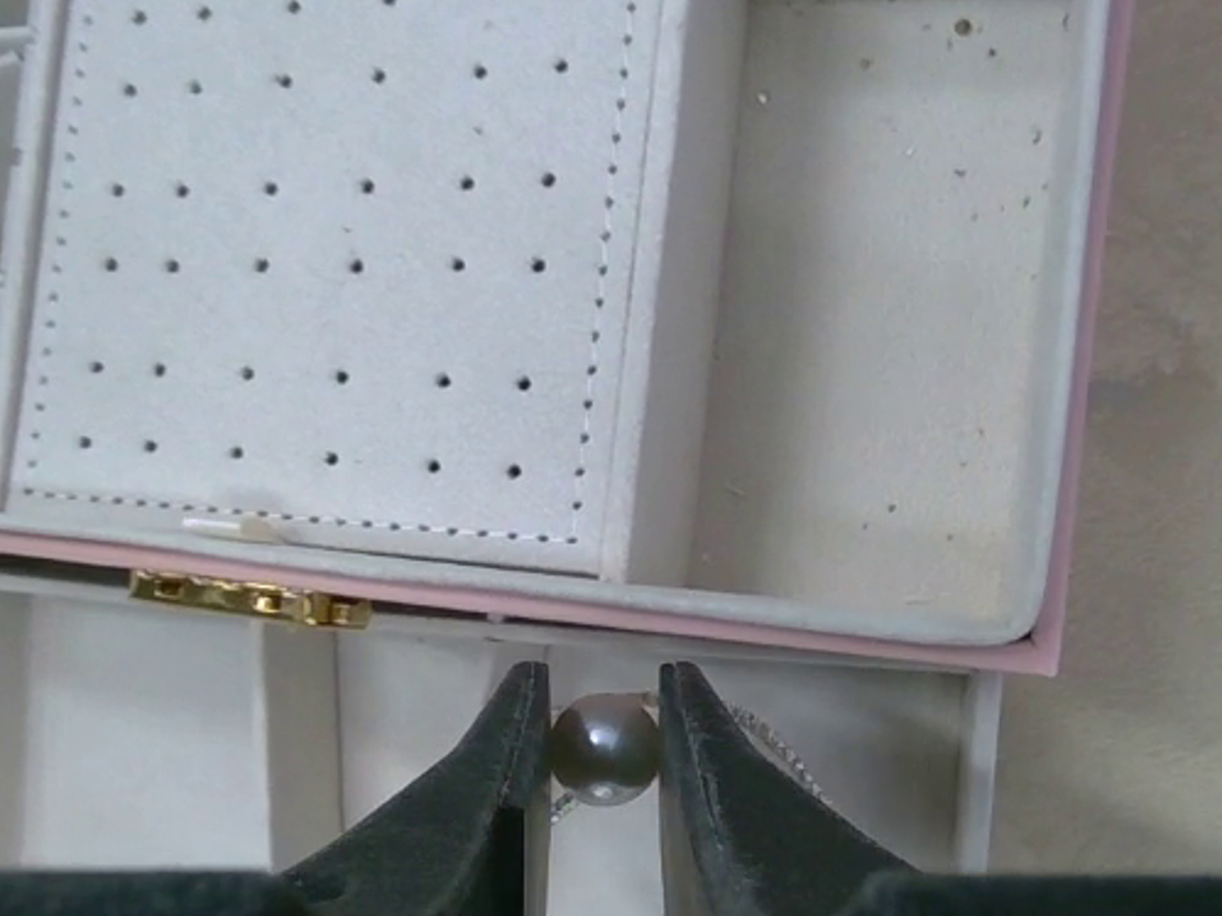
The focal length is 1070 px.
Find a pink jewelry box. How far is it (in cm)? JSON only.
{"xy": [508, 302], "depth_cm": 14.6}
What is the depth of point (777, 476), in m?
0.165
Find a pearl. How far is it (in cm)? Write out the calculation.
Position in the image: (608, 735)
Edges: (603, 694), (603, 804)
Size in pixels = 804 − 694 = 110 px
Physical size ≈ 1.4 cm
Distance = focal length × physical size ÷ size in pixels = 1070 × 1.4 ÷ 110 = 13.6 cm
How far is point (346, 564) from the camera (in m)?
0.145
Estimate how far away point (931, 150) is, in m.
0.161
